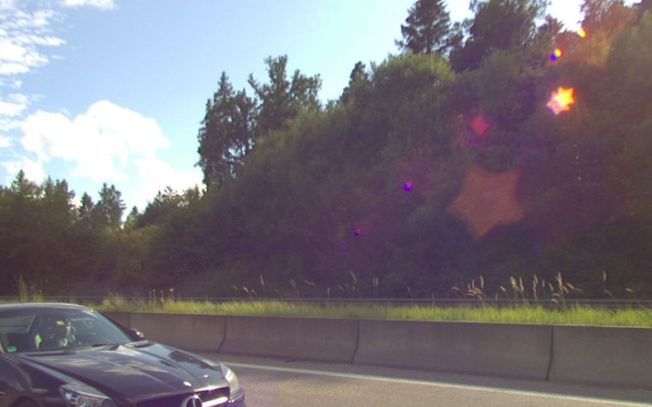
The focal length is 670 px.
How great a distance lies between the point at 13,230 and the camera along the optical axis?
6262cm

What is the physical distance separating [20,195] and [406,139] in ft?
147

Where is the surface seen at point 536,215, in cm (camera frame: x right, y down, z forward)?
(937, 56, 3058)

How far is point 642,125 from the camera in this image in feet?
91.0

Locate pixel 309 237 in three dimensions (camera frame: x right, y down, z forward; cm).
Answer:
(-101, 199, 4003)

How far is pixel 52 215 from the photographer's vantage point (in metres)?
68.9

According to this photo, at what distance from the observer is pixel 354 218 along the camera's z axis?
41.3 metres

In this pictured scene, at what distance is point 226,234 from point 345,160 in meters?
13.4

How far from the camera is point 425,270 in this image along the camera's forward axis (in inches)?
1462

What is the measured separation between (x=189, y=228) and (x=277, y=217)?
488 inches

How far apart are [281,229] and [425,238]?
869 centimetres

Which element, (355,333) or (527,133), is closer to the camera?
(355,333)

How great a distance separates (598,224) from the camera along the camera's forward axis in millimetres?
30551

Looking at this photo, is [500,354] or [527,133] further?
[527,133]

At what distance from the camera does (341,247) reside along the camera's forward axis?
38.1 meters

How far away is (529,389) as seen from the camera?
29.1 feet

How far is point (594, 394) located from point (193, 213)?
153 feet

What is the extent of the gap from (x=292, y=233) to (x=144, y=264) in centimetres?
2316

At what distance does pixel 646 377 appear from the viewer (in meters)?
8.86

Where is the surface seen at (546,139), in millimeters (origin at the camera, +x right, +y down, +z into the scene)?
(10105, -2828, 31972)

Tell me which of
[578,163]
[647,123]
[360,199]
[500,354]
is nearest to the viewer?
[500,354]

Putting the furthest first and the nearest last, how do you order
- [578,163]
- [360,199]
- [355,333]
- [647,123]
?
[360,199] → [578,163] → [647,123] → [355,333]

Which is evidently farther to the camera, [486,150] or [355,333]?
[486,150]
